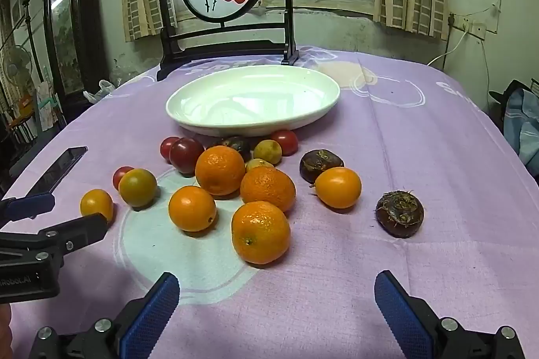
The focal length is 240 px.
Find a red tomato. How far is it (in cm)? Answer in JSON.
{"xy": [286, 138], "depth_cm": 25.3}
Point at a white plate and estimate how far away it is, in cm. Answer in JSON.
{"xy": [256, 99], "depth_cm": 35.5}
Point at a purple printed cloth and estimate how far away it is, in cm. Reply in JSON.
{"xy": [286, 353], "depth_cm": 12.8}
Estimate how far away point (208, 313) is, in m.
0.147
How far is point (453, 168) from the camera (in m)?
0.232
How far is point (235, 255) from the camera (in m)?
0.179
